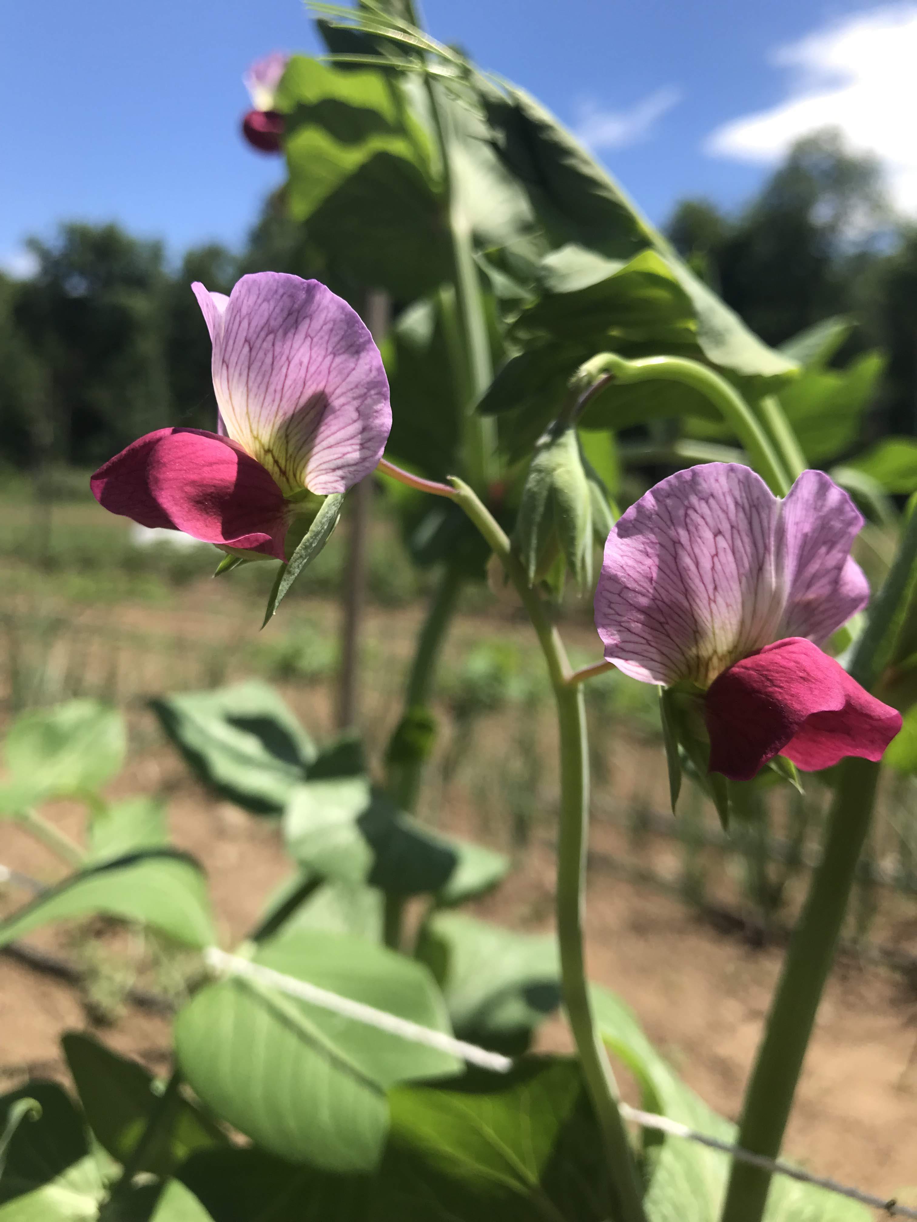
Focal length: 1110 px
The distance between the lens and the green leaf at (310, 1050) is 158 millimetres.
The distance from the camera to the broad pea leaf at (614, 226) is 145 millimetres.
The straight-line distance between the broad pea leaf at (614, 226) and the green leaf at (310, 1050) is 121 millimetres.
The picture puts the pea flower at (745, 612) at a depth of 110 millimetres.
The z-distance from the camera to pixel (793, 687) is 103 millimetres.
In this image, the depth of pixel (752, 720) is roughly 103 millimetres.
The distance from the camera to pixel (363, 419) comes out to 102 millimetres.
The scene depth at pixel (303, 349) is 104 millimetres.
